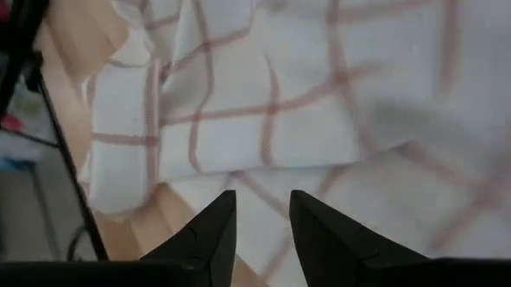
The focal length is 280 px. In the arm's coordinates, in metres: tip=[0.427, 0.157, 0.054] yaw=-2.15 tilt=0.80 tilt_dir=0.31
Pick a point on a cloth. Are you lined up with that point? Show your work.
Cloth: at (339, 99)
Going straight down, the gripper lands at: (321, 199)
Error right in the picture ~ 0.013 m
Error up in the picture ~ 0.051 m
Picture right, in the arm's axes = (cos(yaw), sin(yaw)) = (cos(-2.15), sin(-2.15)) = (-0.547, -0.837)
Picture up, in the arm's axes = (-sin(yaw), cos(yaw)) = (0.837, -0.547)
Move = error right * picture right + error up * picture up = 0.013 * (-0.547, -0.837) + 0.051 * (0.837, -0.547) = (0.036, -0.039) m
Goal = tip + move = (0.427, 0.157) + (0.036, -0.039) = (0.463, 0.118) m
Length of the move = sqrt(0.036**2 + (-0.039)**2) = 0.053 m
Lined up (within 0.02 m)? 0.053 >= 0.02, so no
